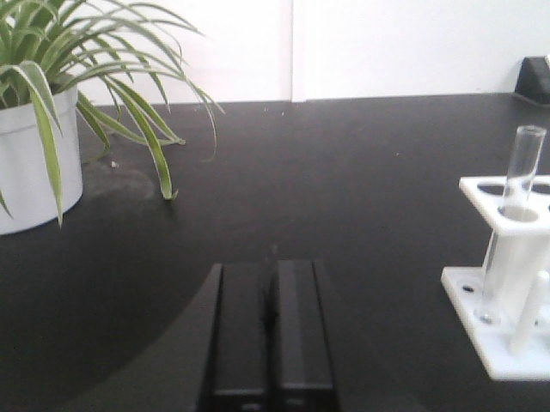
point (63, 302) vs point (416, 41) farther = point (416, 41)
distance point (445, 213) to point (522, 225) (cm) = 19.9
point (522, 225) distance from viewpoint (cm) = 26.1
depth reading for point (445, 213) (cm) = 45.7
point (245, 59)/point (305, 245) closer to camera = point (305, 245)
